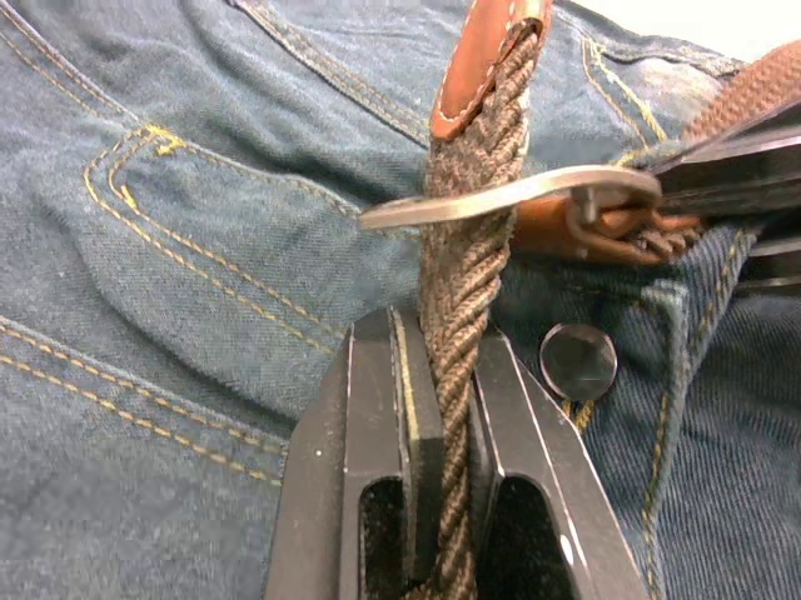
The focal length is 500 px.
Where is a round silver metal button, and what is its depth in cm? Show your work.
Pixel: (577, 353)
Edge pixels: (578, 324), (578, 401)
Span in the image = 401 - 324 = 77 px
Physical span ~ 1.6 cm
Depth = focal length * physical span / span in the image = 500 * 1.6 / 77 = 10.4 cm
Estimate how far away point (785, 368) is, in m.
0.103
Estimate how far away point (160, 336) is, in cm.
11.0
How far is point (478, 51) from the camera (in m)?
0.076
